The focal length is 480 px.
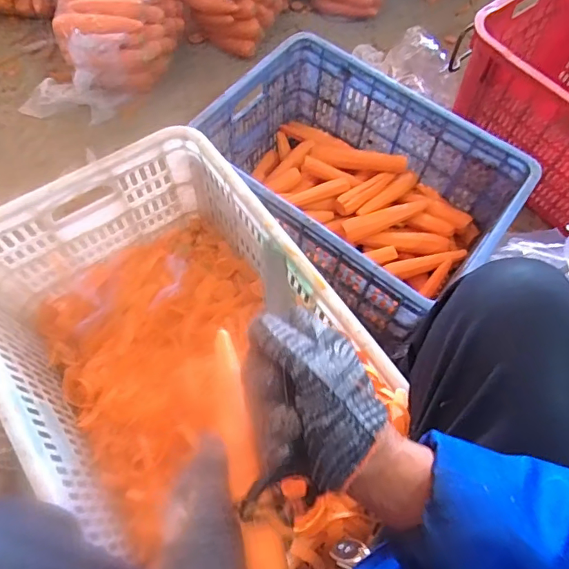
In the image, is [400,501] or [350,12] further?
[350,12]

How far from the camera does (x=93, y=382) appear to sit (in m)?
0.794

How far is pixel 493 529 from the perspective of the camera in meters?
0.288

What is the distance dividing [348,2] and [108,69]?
0.703 meters

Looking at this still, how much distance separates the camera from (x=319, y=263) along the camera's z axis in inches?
33.25

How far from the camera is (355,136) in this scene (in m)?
1.053

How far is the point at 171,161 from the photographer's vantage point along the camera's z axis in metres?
0.868

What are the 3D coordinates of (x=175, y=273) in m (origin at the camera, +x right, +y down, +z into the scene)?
(-0.198, -0.019, 0.869)

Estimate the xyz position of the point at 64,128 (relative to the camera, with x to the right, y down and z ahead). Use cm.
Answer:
(-53.7, -38.1, 117.4)

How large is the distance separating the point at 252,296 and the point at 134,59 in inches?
27.39

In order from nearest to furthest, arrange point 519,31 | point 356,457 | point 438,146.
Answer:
point 356,457
point 438,146
point 519,31

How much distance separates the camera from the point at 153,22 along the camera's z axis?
1135mm

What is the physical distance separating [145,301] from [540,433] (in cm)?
64.4

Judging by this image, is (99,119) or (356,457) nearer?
(356,457)

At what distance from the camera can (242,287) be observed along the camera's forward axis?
0.849 meters

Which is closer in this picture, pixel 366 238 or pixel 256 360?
pixel 256 360

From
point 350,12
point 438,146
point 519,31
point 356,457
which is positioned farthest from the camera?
point 350,12

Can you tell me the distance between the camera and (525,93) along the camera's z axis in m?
0.934

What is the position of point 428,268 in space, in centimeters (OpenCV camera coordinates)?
(27.3, -3.1, 90.8)

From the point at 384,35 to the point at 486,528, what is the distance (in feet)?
4.651

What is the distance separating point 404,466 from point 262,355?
0.119 meters

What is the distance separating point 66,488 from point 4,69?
1199 millimetres

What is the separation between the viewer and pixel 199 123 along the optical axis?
0.851m
